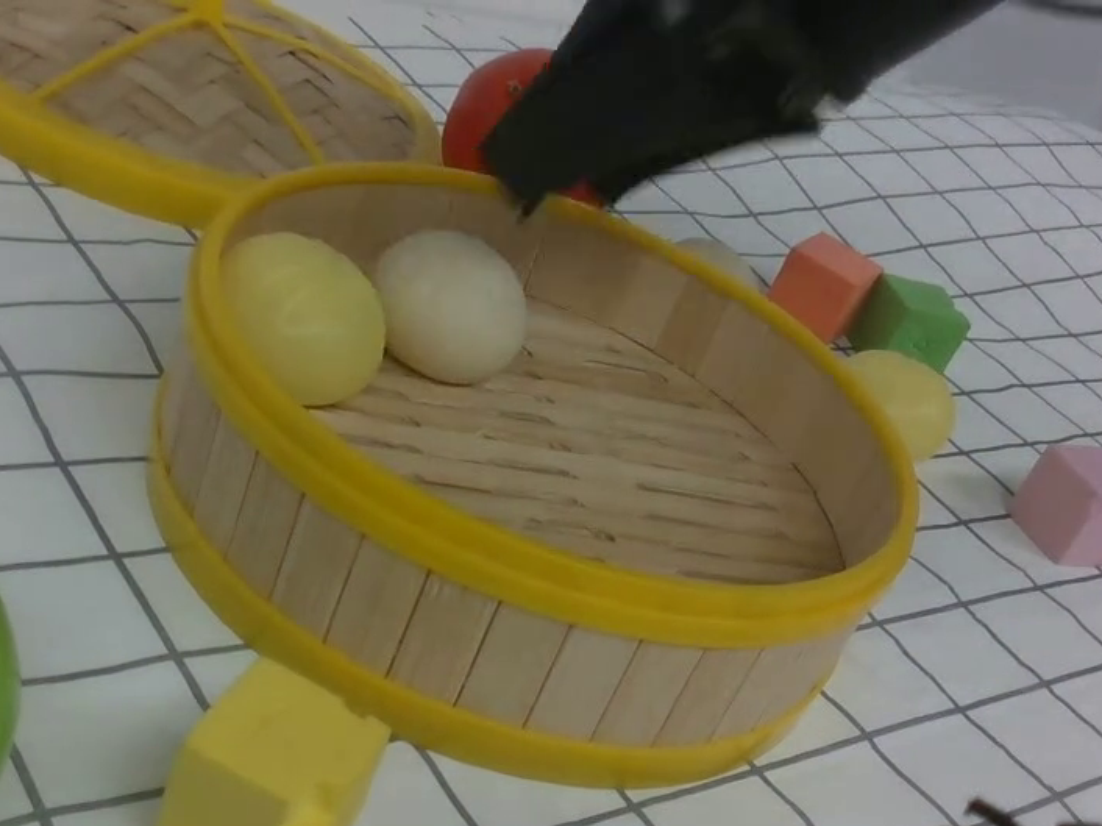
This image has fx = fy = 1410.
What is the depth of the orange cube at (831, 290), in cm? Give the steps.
Physical size ≈ 3.8 cm
Opposite edges: (785, 262), (858, 307)
Size in the image = √((858 − 785)² + (307 − 262)²) = 86 px
Distance = focal length × physical size / size in the image = 1410 × 3.8 / 86 = 62.3 cm
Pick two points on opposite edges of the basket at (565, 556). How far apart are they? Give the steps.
Physical size ≈ 18.8 cm
Opposite edges: (188, 312), (842, 647)
Size in the image = √((842 − 188)² + (647 − 312)²) = 735 px
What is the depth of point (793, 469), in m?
0.465
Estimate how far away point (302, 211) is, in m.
0.433
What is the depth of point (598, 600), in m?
0.319
